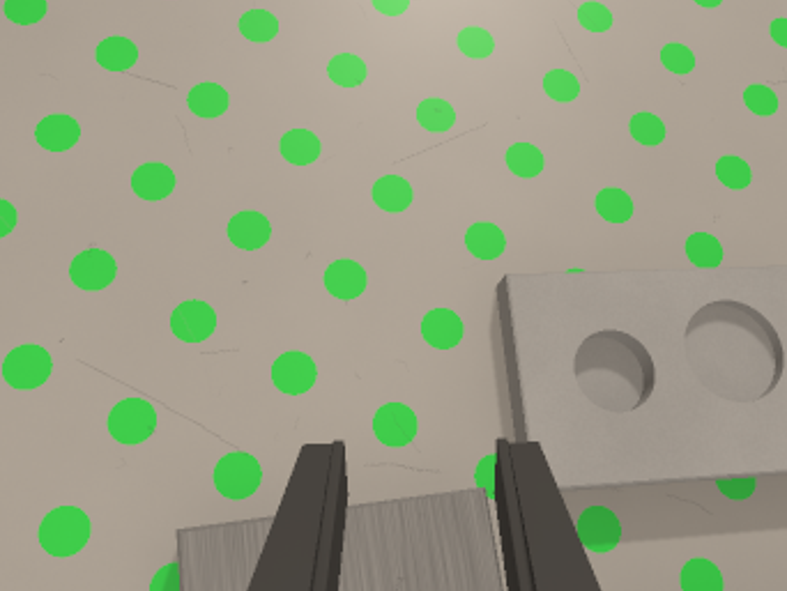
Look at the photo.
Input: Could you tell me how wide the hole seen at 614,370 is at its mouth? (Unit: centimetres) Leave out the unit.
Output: 1.9
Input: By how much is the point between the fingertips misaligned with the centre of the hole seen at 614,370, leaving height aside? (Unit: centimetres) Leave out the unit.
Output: 5.6
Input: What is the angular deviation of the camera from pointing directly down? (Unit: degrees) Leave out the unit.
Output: 21
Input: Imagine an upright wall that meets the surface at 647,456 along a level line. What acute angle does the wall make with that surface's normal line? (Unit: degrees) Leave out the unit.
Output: 0
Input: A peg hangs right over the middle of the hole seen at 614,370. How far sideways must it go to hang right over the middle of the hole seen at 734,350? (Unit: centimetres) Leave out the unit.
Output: 3.0
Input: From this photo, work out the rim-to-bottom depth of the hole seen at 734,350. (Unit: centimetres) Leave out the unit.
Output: 0.3
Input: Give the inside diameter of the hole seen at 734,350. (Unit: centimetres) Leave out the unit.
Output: 2.4
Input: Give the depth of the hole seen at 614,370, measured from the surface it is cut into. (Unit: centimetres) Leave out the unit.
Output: 0.6
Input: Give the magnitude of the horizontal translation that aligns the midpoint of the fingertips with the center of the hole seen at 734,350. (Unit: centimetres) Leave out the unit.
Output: 8.5
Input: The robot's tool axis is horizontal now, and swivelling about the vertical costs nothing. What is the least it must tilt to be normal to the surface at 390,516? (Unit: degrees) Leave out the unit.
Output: 89
